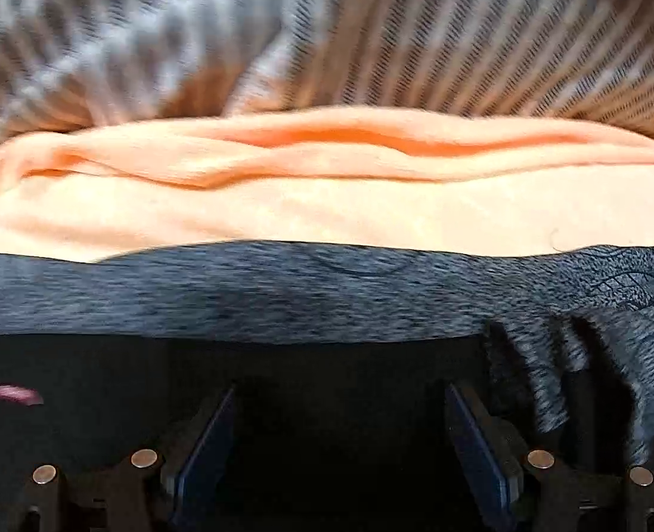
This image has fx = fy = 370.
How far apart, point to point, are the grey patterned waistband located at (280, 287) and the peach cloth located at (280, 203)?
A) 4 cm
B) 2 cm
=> A
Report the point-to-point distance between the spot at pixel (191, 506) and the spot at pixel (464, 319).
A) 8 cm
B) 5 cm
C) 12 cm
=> C
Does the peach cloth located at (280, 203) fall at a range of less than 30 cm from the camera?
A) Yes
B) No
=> A
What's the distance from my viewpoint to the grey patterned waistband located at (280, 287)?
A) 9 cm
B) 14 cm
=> B
